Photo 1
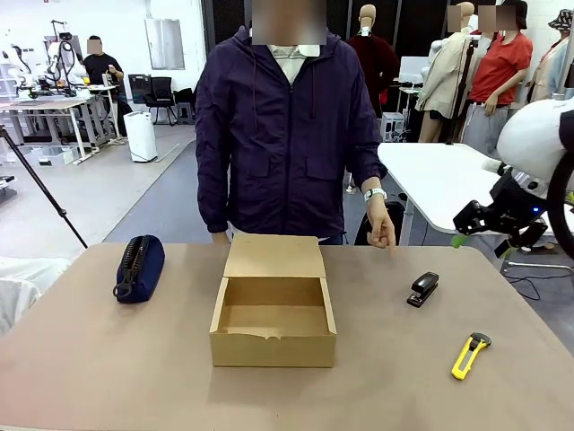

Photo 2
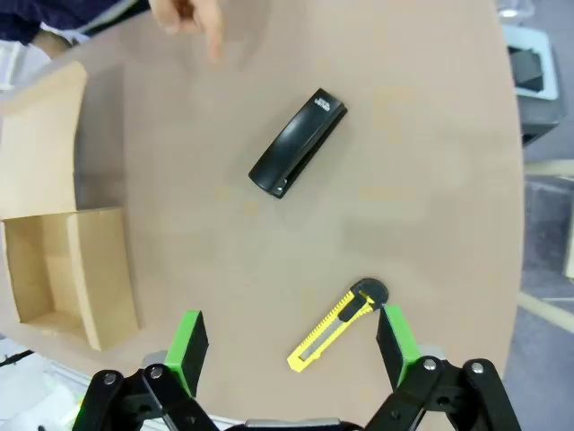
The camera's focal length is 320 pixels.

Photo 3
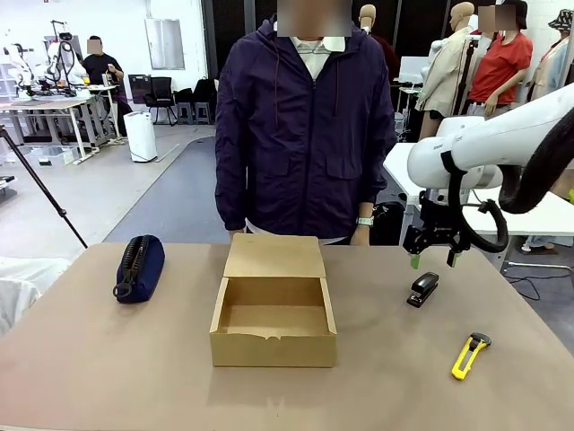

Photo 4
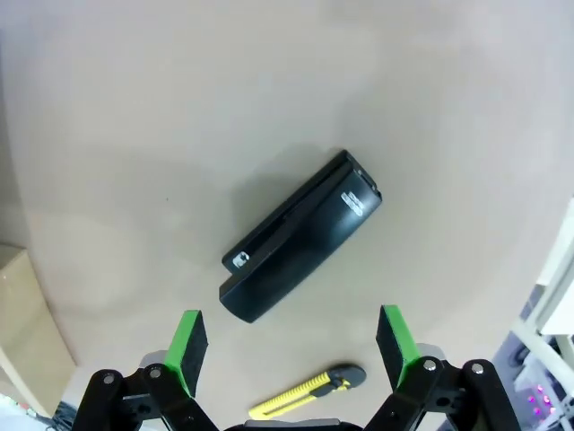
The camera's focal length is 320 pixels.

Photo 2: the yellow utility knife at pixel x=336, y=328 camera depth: 34 centimetres
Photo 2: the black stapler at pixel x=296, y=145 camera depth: 29 centimetres
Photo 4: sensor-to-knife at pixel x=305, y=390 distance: 30 centimetres
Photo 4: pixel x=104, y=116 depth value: 19 centimetres
